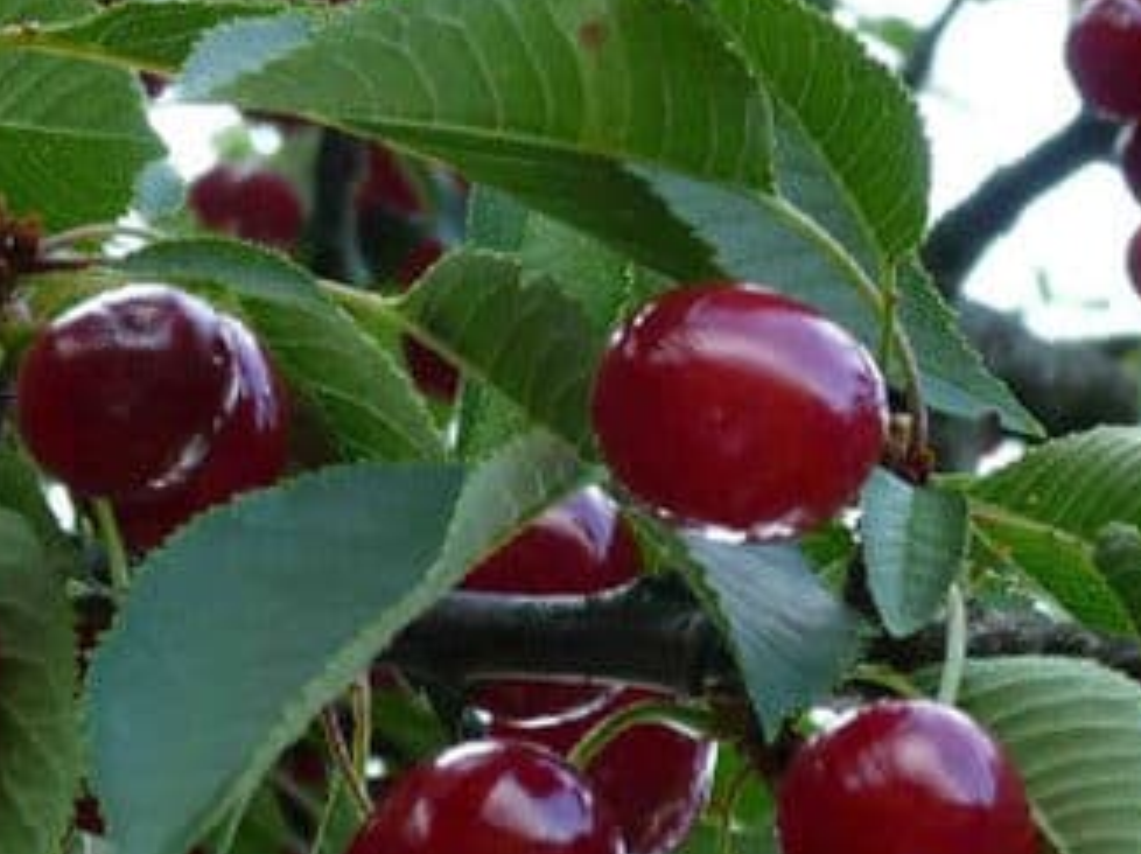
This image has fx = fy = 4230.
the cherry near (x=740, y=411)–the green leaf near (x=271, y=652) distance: 1.6 inches
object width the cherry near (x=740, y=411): 0.9 inches
